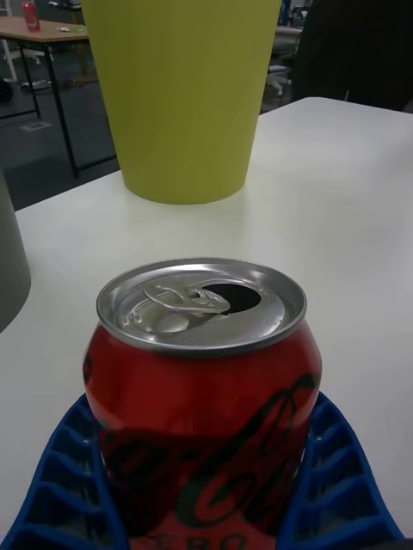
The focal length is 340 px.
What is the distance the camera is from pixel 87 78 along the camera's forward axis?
3690 millimetres

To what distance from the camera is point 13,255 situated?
24.1cm

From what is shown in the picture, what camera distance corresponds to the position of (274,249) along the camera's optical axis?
32.7 centimetres

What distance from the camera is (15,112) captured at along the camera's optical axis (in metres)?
3.047

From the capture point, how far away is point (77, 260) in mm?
306

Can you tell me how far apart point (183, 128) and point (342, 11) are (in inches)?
47.33

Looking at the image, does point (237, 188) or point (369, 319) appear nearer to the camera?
point (369, 319)

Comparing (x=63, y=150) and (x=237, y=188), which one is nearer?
(x=237, y=188)

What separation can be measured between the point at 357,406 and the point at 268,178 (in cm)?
32.8

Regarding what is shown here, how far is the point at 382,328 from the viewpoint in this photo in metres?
0.253

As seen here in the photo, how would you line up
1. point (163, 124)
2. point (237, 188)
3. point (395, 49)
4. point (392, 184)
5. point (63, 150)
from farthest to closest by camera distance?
point (63, 150), point (395, 49), point (392, 184), point (237, 188), point (163, 124)

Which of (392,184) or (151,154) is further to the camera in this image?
(392,184)

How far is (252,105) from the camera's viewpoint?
352 mm

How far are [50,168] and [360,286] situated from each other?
7.506 feet

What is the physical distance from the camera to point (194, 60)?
0.287 meters

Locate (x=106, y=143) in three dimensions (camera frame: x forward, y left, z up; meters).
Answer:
(2.438, 0.716, 0.964)

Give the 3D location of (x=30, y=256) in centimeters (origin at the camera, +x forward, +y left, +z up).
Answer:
(30.9, 16.1, 1.9)

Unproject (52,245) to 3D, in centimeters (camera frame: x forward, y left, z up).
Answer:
(32.3, 14.7, 3.0)

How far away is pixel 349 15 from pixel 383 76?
22.9 cm

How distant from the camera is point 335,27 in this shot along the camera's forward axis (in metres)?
1.167

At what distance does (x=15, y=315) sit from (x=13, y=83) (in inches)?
171.87

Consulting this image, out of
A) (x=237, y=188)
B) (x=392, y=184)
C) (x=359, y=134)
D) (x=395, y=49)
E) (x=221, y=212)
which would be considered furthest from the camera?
(x=395, y=49)

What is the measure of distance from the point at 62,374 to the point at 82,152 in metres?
2.414
